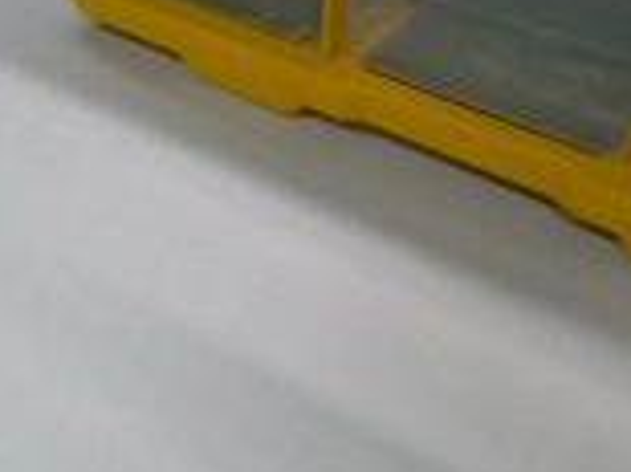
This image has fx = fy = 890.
more distant of point x=405, y=465 / point x=46, y=164:
point x=46, y=164
closer to viewer point x=514, y=461 vs point x=14, y=63:
point x=514, y=461
camera depth of point x=628, y=469 (cm):
24
which farther point x=250, y=87 vs point x=571, y=87:
point x=250, y=87
point x=514, y=461 → point x=571, y=87 length (cm):
13
